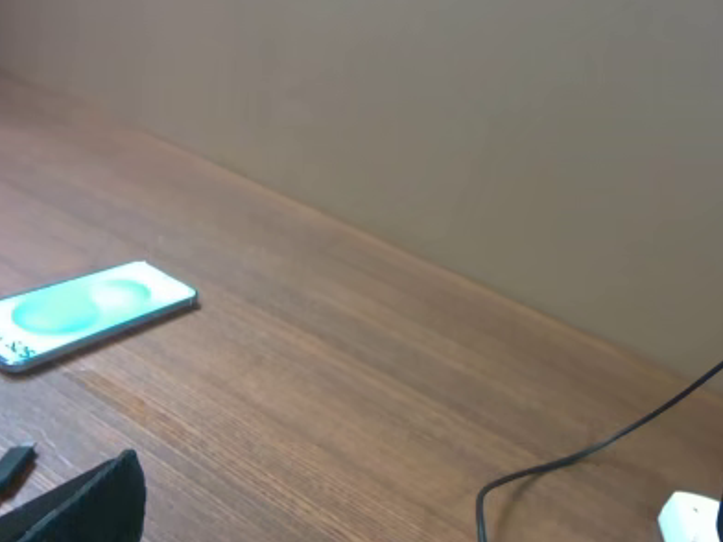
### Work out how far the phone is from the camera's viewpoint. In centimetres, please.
Somewhere near 37.3 cm.

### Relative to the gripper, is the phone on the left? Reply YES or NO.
YES

